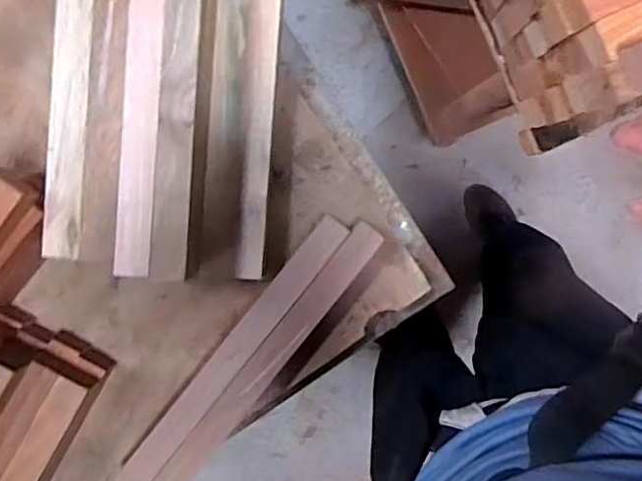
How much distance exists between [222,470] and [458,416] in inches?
40.30

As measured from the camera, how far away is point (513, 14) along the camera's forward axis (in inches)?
19.13

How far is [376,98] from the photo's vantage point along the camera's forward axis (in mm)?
1258

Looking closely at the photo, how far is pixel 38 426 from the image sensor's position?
0.559 metres

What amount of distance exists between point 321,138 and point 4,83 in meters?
0.318

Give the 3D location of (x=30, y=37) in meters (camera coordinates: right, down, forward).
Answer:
(-0.290, -0.208, 0.589)

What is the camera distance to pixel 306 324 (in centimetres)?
57.0

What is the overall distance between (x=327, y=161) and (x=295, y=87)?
0.275 ft

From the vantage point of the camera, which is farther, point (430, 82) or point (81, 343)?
point (430, 82)

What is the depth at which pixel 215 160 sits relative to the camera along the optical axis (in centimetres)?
55.9

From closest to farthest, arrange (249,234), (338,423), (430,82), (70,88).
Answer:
(70,88) → (249,234) → (430,82) → (338,423)

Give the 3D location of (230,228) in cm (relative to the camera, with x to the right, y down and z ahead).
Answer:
(-8.9, -1.5, 59.3)

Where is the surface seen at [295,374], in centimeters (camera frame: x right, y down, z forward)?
(-2.2, 13.2, 59.2)

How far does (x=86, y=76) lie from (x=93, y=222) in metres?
0.123

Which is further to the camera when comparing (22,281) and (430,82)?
(430,82)

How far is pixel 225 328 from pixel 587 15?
439 millimetres

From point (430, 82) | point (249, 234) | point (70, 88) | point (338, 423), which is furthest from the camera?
point (338, 423)

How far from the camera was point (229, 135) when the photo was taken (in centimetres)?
55.9

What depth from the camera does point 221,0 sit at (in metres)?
0.537

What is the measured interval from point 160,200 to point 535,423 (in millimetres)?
343

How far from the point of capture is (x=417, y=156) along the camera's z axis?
1289 mm

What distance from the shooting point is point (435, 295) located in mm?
609

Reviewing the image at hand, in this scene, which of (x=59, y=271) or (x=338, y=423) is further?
(x=338, y=423)
